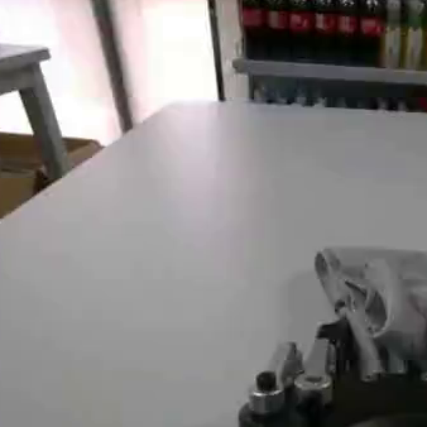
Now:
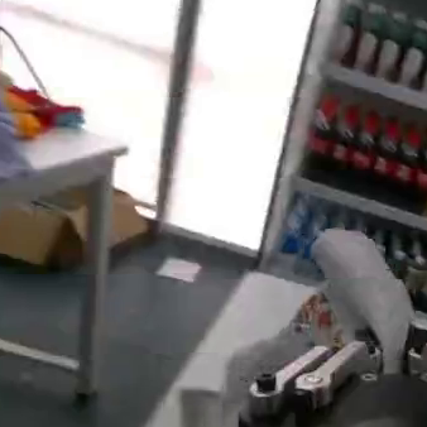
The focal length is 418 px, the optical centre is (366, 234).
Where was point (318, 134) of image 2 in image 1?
[248, 4]
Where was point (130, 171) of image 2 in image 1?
[89, 117]
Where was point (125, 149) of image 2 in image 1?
[46, 50]
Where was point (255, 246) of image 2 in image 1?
hidden
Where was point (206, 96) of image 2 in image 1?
[134, 14]
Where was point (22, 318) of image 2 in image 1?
hidden
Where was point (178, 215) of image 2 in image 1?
hidden
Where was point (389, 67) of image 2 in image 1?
out of view
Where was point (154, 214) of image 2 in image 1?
hidden
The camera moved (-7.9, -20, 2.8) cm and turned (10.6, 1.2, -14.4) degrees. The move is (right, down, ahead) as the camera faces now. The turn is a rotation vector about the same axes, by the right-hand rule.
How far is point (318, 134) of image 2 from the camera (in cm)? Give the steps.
In image 1: (248, 4)
Lens distortion: small
Corrected for the turn = (248, 4) rotated by (-10.6, -1.2, 14.4) degrees = (296, 74)
Shift in y = 74 − 134 = -60 px
Pixels from centre = 74 − 234 = -160 px
Depth = (focal length × move down − pixels from centre × move ahead) ÷ shift = (418 × (-20) − (-160) × 2.8) ÷ (-60) = (-8360 − (-448)) ÷ (-60) = -7912 ÷ (-60) = 131.9 cm
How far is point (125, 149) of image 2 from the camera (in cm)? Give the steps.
In image 1: (46, 50)
Lens distortion: small
Corrected for the turn = (46, 50) rotated by (-10.6, -1.2, 14.4) degrees = (100, 65)
Shift in y = 65 − 149 = -84 px
Pixels from centre = 65 − 234 = -169 px
Depth = (focal length × move down − pixels from centre × move ahead) ÷ shift = (418 × (-20) − (-169) × 2.8) ÷ (-84) = (-8360 − (-473.2)) ÷ (-84) = -7886.8 ÷ (-84) = 93.9 cm
